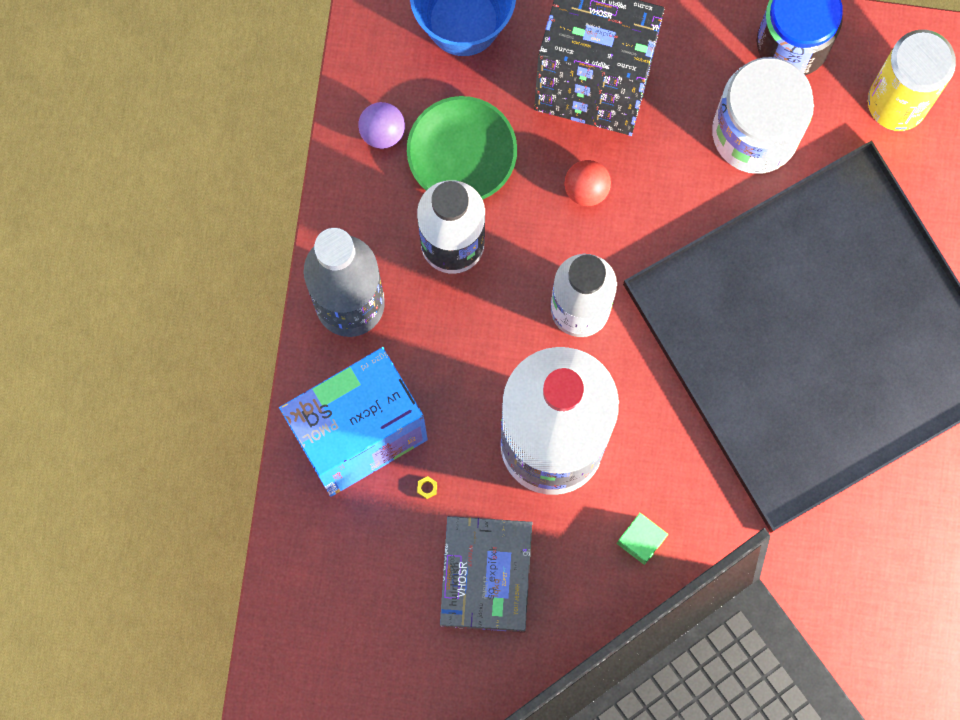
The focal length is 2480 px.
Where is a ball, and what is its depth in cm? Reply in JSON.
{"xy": [381, 125], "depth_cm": 211.8}
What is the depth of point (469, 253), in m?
2.074
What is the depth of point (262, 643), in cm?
208.6
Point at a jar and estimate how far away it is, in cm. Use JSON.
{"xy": [800, 31], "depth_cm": 207.0}
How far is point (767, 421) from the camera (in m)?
2.113
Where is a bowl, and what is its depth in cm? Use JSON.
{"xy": [462, 145], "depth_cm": 215.1}
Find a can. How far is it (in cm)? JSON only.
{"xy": [911, 79], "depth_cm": 202.6}
